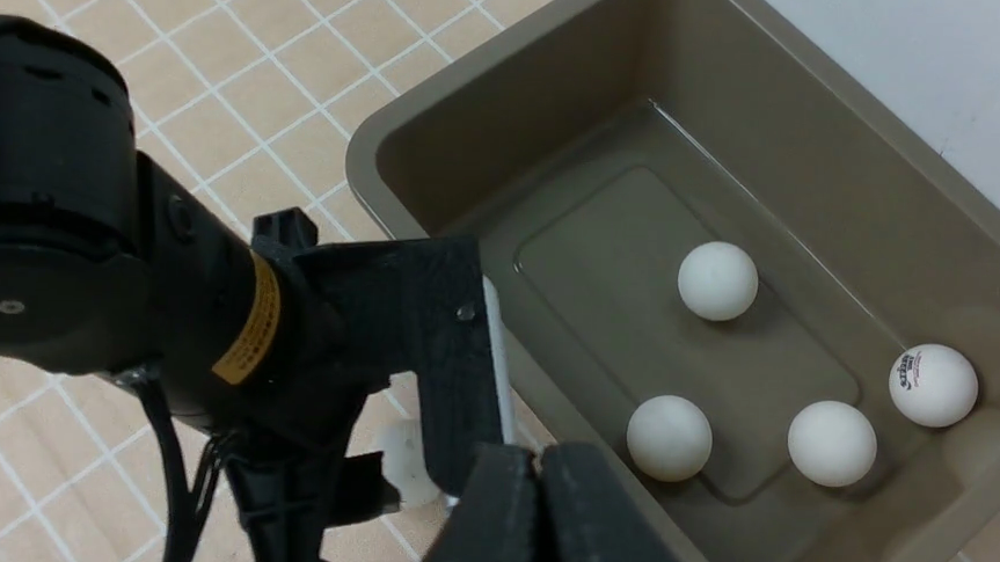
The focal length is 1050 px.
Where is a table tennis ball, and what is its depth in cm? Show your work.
Location: (715, 275)
Opposite edges: (678, 281), (758, 281)
Size in pixels = 758 - 678 = 80 px
Actual size ≈ 4.0 cm
Distance from the camera = focal length * actual size / size in pixels = 1050 * 4.0 / 80 = 52.5 cm
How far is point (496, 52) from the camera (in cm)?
51.3
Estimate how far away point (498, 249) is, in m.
0.562
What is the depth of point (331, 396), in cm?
35.0
